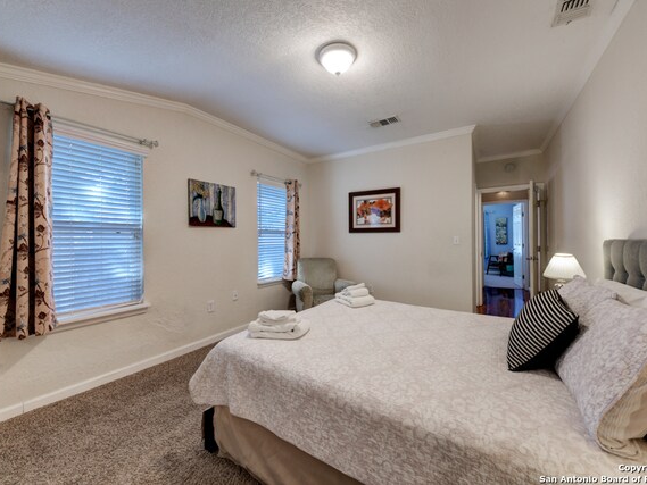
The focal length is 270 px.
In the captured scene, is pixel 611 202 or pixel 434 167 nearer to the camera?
pixel 611 202

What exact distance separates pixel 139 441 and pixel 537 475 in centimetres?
196

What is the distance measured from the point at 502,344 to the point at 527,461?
0.82 metres

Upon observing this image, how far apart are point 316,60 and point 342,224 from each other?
2.42 m

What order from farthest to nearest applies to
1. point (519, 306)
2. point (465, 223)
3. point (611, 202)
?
1. point (519, 306)
2. point (465, 223)
3. point (611, 202)

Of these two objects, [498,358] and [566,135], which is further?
[566,135]

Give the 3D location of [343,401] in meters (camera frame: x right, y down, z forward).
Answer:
(0.08, 0.61, 1.04)

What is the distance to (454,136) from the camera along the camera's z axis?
130 inches

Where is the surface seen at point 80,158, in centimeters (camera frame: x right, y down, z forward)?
(-190, -66, 218)

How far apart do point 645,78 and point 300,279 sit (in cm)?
352

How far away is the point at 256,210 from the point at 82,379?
7.52ft

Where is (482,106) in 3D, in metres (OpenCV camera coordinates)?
(1.60, -1.37, 2.70)

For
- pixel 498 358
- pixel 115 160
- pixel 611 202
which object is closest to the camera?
pixel 498 358

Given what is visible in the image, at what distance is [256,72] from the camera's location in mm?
2188

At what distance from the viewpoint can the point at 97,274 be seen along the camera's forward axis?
7.49 feet

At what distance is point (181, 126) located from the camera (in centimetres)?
279

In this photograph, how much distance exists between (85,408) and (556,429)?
2691 millimetres

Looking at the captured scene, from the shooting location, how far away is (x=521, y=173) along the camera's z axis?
163 inches

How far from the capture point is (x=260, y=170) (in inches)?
145

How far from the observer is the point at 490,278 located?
24.2ft

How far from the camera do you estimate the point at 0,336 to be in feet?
5.79

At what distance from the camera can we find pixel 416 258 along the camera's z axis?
11.7 ft
